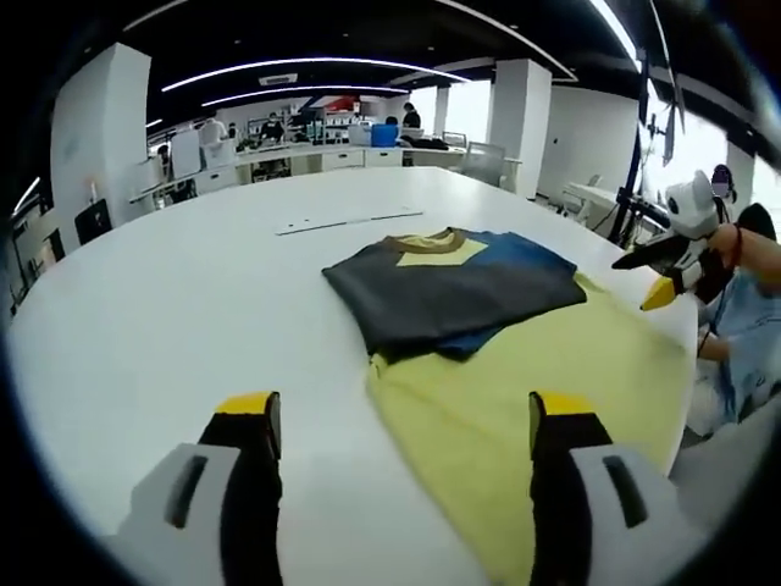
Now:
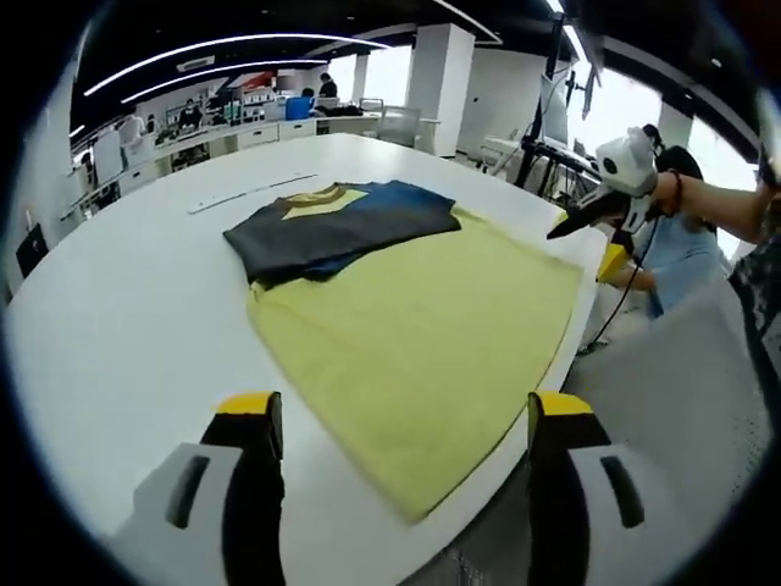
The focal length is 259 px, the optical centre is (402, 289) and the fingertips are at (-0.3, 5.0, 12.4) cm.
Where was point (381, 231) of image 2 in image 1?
[513, 298]
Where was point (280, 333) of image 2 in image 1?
[414, 432]
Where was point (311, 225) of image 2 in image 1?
[433, 279]
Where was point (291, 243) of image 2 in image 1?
[415, 303]
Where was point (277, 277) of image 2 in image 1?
[404, 350]
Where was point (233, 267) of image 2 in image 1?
[340, 322]
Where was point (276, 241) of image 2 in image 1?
[394, 295]
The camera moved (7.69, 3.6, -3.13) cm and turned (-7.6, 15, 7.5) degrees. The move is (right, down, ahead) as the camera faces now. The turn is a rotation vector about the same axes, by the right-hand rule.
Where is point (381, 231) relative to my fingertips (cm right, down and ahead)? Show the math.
In image 1: (513, 298)
Lens distortion: too large to triangulate
Depth ≈ 32.6 cm
Right of the camera = (x - centre x) · depth / focal length = (381 - 402) · 32.6 / 259 = -2.6 cm
Down from the camera = (y - centre y) · depth / focal length = (231 - 289) · 32.6 / 259 = -7.3 cm
From the fingertips = (right, down, depth) - fingertips = (-2.6, -7.3, 32.6) - (-0.3, 5.0, 12.4) = (-2.3, -12.3, 20.2) cm
Between the fingers? no
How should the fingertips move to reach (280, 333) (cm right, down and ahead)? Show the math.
In image 1: (414, 432)
Lens distortion: too large to triangulate
Depth ≈ 19.3 cm
Right of the camera ≈ -10.0 cm
Down from the camera ≈ 3.7 cm
From the fingertips = (right, down, depth) - fingertips = (-10.0, 3.7, 19.3) - (-0.3, 5.0, 12.4) = (-9.7, -1.3, 6.9) cm
Between the fingers? no
